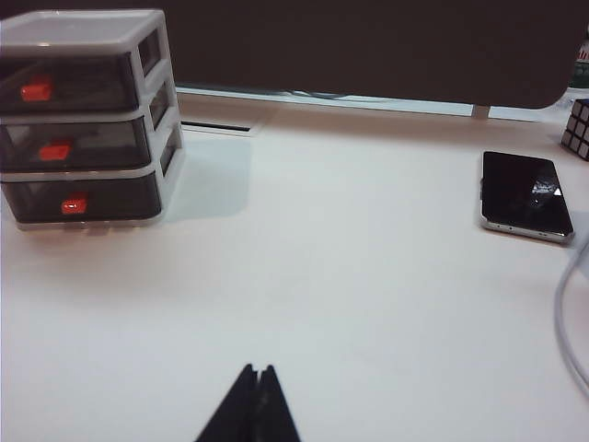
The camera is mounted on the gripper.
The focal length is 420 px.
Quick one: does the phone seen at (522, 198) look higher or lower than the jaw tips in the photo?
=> higher
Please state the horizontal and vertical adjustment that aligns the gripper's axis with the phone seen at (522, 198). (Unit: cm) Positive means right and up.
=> (21.7, -11.3)
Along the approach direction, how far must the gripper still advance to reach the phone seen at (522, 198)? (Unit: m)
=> 0.299
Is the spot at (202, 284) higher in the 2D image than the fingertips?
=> yes
